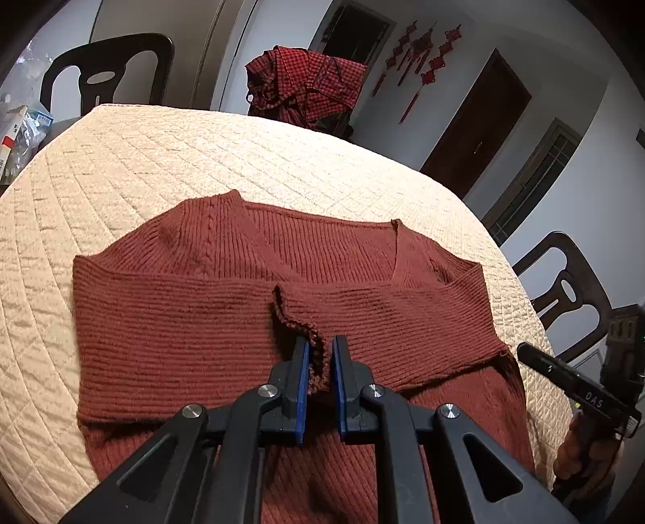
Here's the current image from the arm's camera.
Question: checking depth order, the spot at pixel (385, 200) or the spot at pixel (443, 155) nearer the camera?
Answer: The spot at pixel (385, 200)

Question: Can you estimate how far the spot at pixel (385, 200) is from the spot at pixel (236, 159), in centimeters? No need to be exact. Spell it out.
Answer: Twenty-one centimetres

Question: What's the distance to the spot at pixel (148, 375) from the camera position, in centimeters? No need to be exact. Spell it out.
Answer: Nine centimetres

